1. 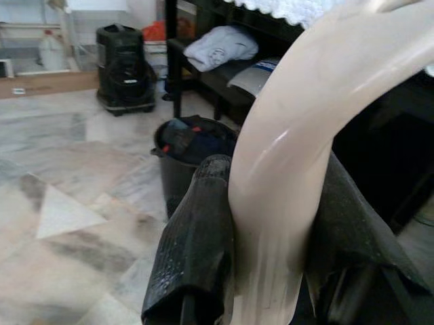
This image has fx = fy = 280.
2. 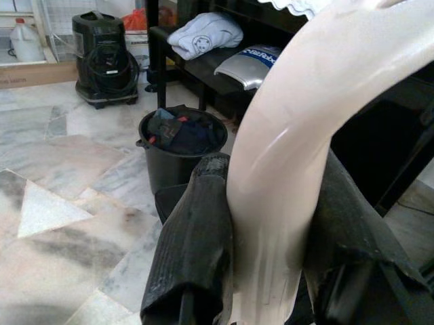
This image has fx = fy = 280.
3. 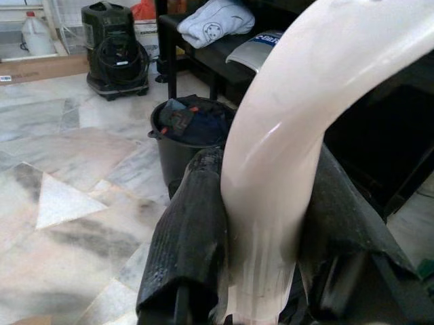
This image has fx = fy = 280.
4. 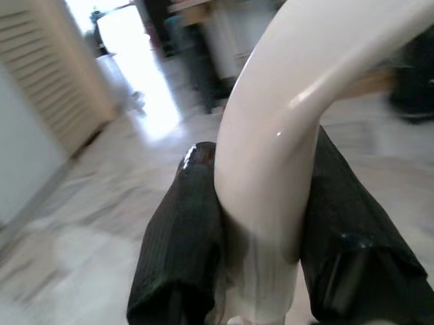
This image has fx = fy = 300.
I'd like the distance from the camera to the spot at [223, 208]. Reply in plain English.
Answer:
I'd estimate 0.065 m.
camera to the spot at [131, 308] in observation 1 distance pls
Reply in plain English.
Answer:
Approximately 0.742 m.
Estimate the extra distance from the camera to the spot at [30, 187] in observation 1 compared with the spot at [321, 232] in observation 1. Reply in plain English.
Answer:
Something like 0.948 m.
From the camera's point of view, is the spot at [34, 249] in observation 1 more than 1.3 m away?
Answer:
No
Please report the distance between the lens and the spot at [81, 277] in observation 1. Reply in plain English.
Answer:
It's roughly 0.794 m from the lens.
